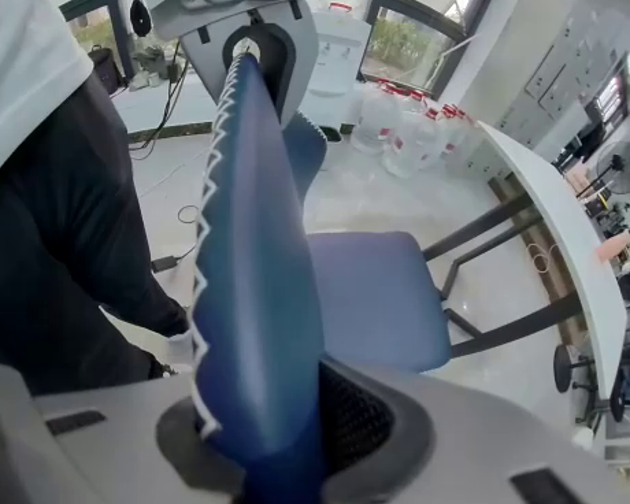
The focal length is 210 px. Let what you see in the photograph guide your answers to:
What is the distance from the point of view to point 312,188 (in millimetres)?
1207

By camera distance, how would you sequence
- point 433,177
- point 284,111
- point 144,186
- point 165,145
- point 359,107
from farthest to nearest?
point 433,177 > point 359,107 > point 165,145 > point 144,186 > point 284,111

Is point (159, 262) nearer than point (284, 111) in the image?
No

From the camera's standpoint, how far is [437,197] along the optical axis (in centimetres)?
143.1

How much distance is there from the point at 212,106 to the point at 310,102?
2.133 feet

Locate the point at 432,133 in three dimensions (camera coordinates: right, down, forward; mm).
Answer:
(761, -753, 1134)

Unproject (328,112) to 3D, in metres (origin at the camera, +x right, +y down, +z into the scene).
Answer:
(0.088, -0.826, 1.092)

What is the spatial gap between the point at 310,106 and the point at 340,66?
0.274 meters

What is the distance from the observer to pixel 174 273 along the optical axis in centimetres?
81.7

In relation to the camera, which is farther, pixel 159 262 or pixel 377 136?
pixel 377 136

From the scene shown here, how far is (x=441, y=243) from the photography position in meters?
0.765

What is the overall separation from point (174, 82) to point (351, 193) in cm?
133.5

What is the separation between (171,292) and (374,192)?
4.192 feet

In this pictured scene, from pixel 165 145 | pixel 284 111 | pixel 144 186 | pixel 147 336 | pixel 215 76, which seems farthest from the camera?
pixel 165 145

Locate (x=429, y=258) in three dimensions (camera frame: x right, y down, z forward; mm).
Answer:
(500, 27, 849)

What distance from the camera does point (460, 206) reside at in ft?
4.784

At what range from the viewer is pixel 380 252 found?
21.90 inches

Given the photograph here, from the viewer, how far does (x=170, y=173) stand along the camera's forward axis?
103.3cm

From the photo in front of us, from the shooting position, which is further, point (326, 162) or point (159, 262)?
point (326, 162)

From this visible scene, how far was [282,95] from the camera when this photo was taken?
0.142m

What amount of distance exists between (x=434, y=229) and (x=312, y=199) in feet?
2.685

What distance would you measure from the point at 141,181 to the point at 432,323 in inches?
61.24

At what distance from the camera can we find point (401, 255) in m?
0.569
